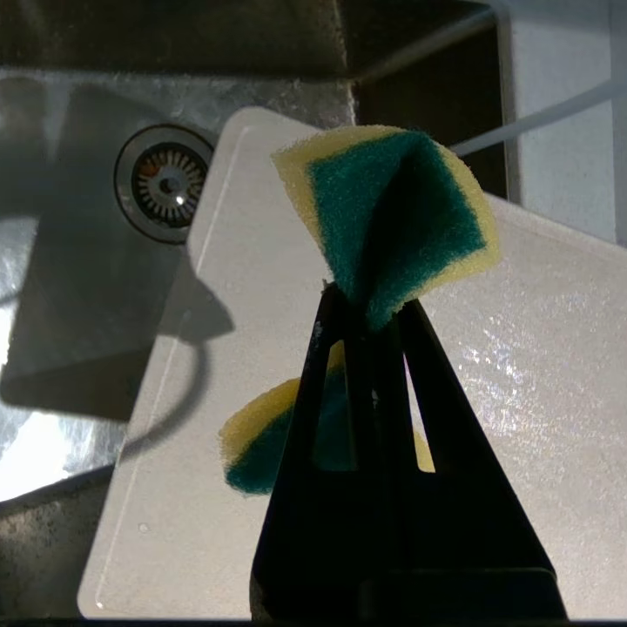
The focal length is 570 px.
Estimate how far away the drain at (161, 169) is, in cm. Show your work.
Real span ≈ 11.1 cm
Edge pixels: (141, 231), (176, 126)
Span in the image = √((176 − 141)² + (231 − 126)²) = 111 px
Depth = focal length × real span / span in the image = 570 × 11.1 / 111 = 57.0 cm
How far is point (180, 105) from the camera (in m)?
0.569
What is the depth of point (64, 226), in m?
0.525
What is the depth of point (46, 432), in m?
0.521
